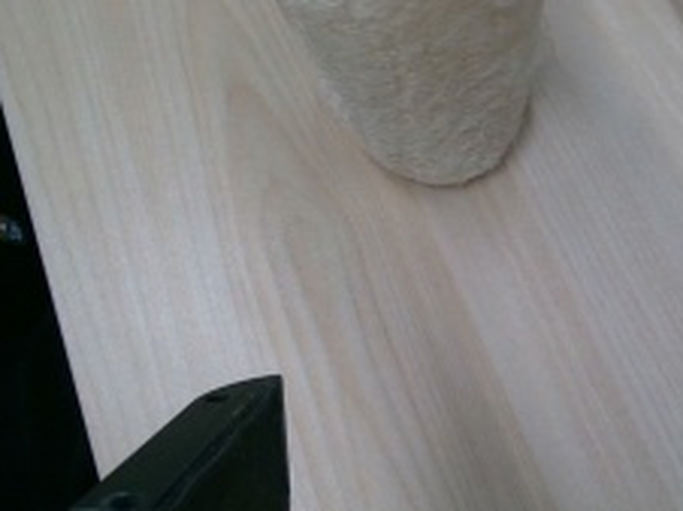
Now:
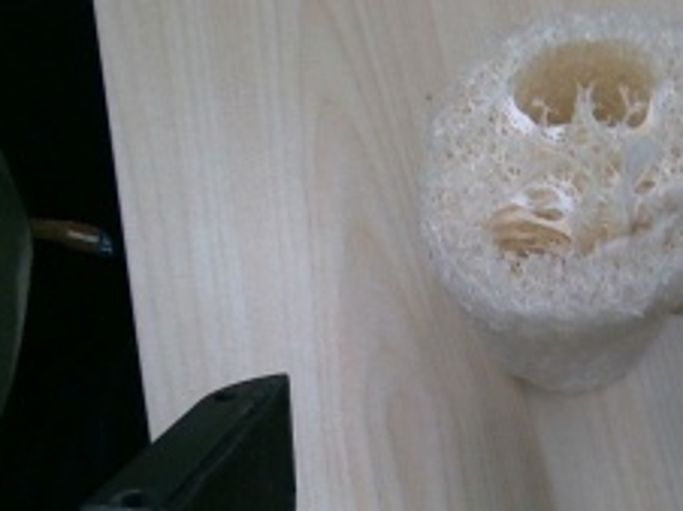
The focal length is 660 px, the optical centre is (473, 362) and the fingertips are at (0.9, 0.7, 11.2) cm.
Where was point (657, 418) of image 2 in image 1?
[544, 201]
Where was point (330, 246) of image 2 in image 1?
[213, 105]
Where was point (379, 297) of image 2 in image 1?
[264, 140]
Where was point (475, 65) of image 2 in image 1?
out of view
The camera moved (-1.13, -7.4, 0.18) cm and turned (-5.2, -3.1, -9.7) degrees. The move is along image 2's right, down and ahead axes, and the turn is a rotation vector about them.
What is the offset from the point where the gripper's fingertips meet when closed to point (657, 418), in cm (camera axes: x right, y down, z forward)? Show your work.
In image 1: (544, 201)
Lens distortion: small
Corrected for the turn = (544, 201) rotated by (5.2, 3.1, 9.7) degrees = (615, 153)
Parallax in y = 153 - 418 = -265 px
Pixels from centre = 153 - 362 = -209 px
Depth = (focal length * move down - pixels from centre * move ahead) / parallax = (660 * (-7.4) - (-209) * 0.18) / (-265) = (-4884 - (-37.62)) / (-265) = -4846.38 / (-265) = 18.3 cm
Right of the camera = (x - centre x) * depth / focal length = (657 - 473) * 18.3 / 660 = 5.1 cm
Down from the camera = (y - centre y) * depth / focal length = (418 - 362) * 18.3 / 660 = 1.6 cm
Offset = (right, down, depth) - fingertips = (5.1, 1.6, 18.3) - (0.9, 0.7, 11.2) = (4.2, 0.9, 7.1) cm
Would closing now pinch that exact spot? no
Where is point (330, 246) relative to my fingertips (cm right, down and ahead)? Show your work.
In image 1: (213, 105)
Lens distortion: small
Corrected for the turn = (213, 105) rotated by (5.2, 3.1, 9.7) degrees = (296, 0)
Parallax in y = 0 - 246 = -246 px
Pixels from centre = 0 - 362 = -362 px
Depth = (focal length * move down - pixels from centre * move ahead) / parallax = (660 * (-7.4) - (-362) * 0.18) / (-246) = (-4884 - (-65.16)) / (-246) = -4818.84 / (-246) = 19.6 cm
Right of the camera = (x - centre x) * depth / focal length = (330 - 473) * 19.6 / 660 = -4.2 cm
Down from the camera = (y - centre y) * depth / focal length = (246 - 362) * 19.6 / 660 = -3.4 cm
Offset = (right, down, depth) - fingertips = (-4.2, -3.4, 19.6) - (0.9, 0.7, 11.2) = (-5.1, -4.1, 8.4) cm
Would closing now pinch that exact spot? no
